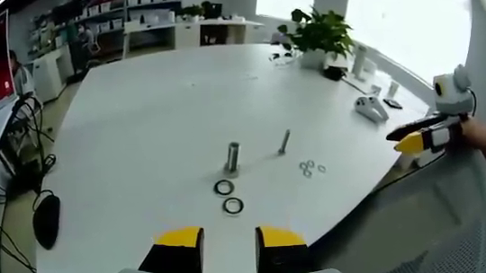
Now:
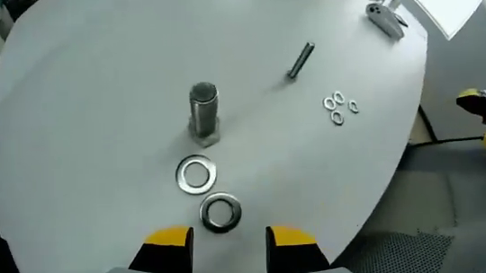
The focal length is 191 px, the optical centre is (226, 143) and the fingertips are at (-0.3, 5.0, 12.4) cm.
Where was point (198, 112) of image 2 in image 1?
[232, 155]
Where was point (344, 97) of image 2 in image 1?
[315, 162]
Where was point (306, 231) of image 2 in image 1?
[294, 231]
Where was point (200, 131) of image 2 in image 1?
[230, 167]
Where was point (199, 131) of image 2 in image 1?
[230, 167]
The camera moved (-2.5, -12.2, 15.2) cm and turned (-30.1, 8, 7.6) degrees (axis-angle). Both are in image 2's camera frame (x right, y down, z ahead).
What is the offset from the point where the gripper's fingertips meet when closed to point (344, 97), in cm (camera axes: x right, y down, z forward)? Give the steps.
Same point in image 1: (315, 162)
Lens distortion: too large to triangulate
Estimated depth ~ 21.9 cm
Right of the camera ~ 16.0 cm
Down from the camera ~ -6.3 cm
Offset = (right, down, depth) - fingertips = (16.0, -6.3, 21.9) - (-0.3, 5.0, 12.4) = (16.3, -11.3, 9.5) cm
Between the fingers? no
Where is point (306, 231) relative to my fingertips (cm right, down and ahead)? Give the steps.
Same point in image 1: (294, 231)
Lens distortion: significant, but it mostly cancels in the depth
Without the rotation = (294, 231) rotated by (30.1, -8, -7.6) degrees = (264, 117)
Shift in y = 117 - 231 = -114 px
Pixels from centre = 117 - 143 = -26 px
Depth = (focal length * move down - pixels from centre * move ahead) / shift = (191 * (-12.2) - (-26) * 15.2) / (-114) = (-2330.2 - (-395.2)) / (-114) = -1935 / (-114) = 17.0 cm
Right of the camera ~ 8.2 cm
Down from the camera ~ 9.0 cm
Offset = (right, down, depth) - fingertips = (8.2, 9.0, 17.0) - (-0.3, 5.0, 12.4) = (8.5, 4.0, 4.6) cm
Between the fingers? no
